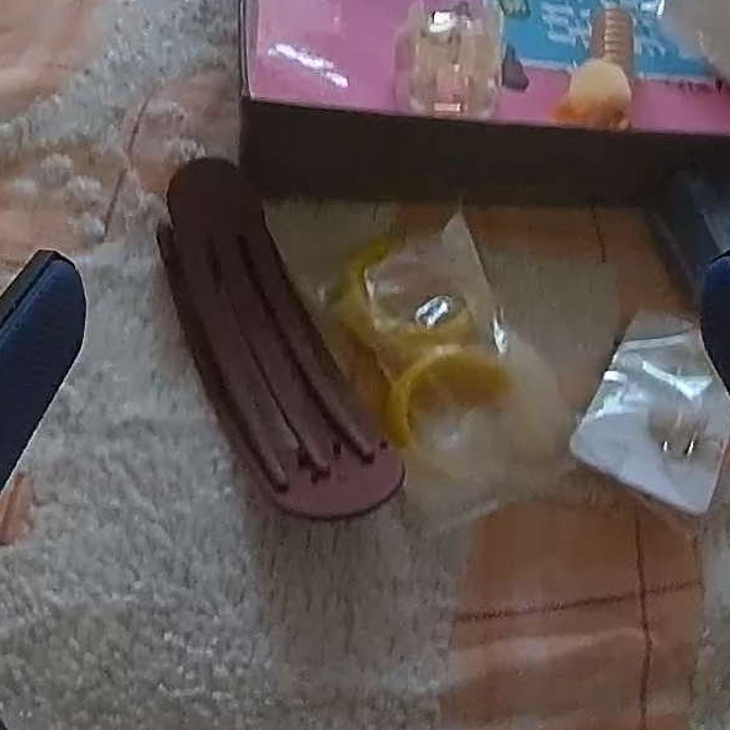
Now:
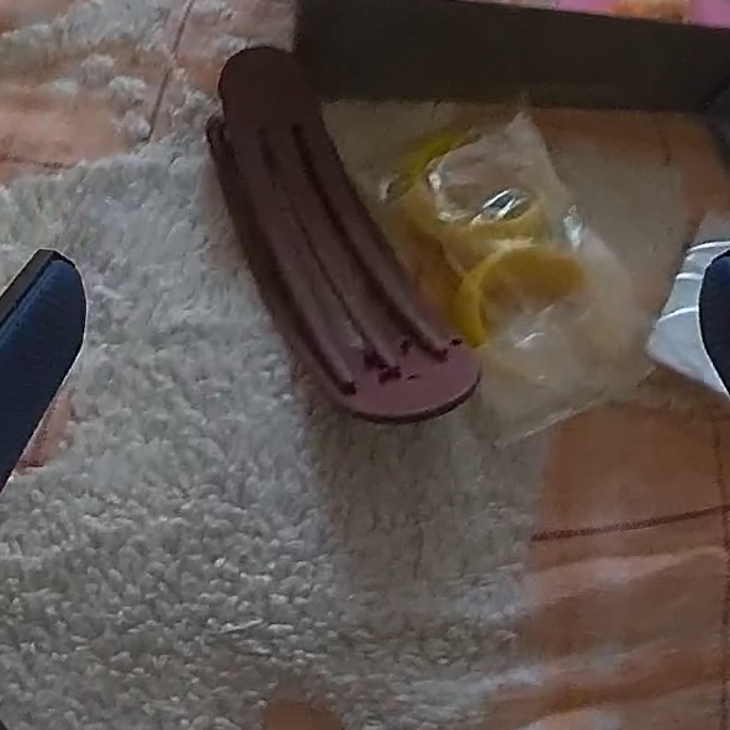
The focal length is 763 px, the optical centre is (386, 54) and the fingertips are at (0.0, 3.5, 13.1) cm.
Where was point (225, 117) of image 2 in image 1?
[173, 226]
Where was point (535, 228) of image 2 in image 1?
[464, 334]
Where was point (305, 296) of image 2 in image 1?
[245, 399]
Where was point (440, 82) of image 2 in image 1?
[383, 183]
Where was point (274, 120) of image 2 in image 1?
[220, 229]
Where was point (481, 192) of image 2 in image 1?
[412, 301]
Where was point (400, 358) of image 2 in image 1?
[330, 460]
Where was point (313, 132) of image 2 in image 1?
[257, 241]
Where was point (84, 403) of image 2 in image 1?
[44, 490]
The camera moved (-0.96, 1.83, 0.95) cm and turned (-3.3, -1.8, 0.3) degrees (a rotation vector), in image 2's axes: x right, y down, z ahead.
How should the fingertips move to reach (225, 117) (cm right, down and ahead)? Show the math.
In image 1: (173, 226)
Lens distortion: too large to triangulate
Depth ≈ 18.4 cm
Right of the camera = (x - centre x) · depth / focal length = (225 - 386) · 18.4 / 763 = -3.9 cm
Down from the camera = (y - centre y) · depth / focal length = (117 - 54) · 18.4 / 763 = 1.5 cm
Offset = (right, down, depth) - fingertips = (-3.9, 1.5, 18.4) - (0.0, 3.5, 13.1) = (-3.9, -2.0, 5.3) cm
If I closed now, would that point be between the fingertips? no
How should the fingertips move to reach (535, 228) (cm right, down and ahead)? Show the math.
In image 1: (464, 334)
Lens distortion: too large to triangulate
Depth ≈ 17.4 cm
Right of the camera ≈ 3.5 cm
Down from the camera ≈ 4.1 cm
Offset = (right, down, depth) - fingertips = (3.5, 4.1, 17.4) - (0.0, 3.5, 13.1) = (3.5, 0.6, 4.3) cm
If I closed now, would that point be between the fingertips? no
